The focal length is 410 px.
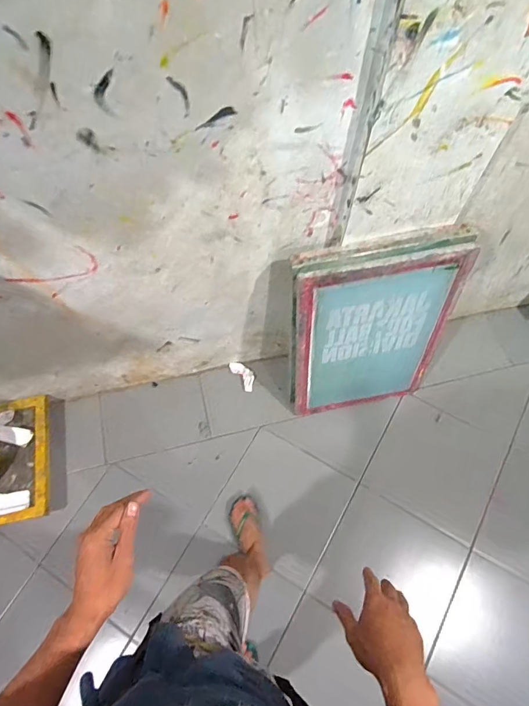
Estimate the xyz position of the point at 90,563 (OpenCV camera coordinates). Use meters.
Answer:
(-0.197, 0.240, 0.437)

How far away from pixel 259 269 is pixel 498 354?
1.103 meters

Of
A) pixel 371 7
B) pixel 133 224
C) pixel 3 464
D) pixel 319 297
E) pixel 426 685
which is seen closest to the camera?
pixel 426 685

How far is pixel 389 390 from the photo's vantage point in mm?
1492

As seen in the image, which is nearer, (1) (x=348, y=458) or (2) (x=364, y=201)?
(2) (x=364, y=201)

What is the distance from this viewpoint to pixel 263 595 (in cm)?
129.4

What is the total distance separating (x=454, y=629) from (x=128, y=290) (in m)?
1.605

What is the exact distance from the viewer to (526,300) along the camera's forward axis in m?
1.606

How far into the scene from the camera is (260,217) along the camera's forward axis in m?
0.970

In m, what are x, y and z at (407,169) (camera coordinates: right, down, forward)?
(0.297, -0.380, 0.888)

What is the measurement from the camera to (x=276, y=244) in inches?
42.33

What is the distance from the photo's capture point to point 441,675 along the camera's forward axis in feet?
4.615

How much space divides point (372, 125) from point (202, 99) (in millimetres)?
311

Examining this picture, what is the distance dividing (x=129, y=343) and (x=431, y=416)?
113.7 cm

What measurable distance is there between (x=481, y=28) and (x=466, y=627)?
169.8cm

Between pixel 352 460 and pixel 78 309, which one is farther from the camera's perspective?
pixel 352 460

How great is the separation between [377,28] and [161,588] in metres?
1.493

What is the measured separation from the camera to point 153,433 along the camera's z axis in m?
1.526

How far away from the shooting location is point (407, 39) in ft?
2.151

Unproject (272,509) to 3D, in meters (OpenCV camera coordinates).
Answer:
(0.024, 0.556, 1.408)

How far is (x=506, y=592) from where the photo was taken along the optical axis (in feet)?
4.570

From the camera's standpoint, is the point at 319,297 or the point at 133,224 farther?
the point at 319,297

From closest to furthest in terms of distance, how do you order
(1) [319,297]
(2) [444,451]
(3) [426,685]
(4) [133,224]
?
(3) [426,685] → (4) [133,224] → (1) [319,297] → (2) [444,451]
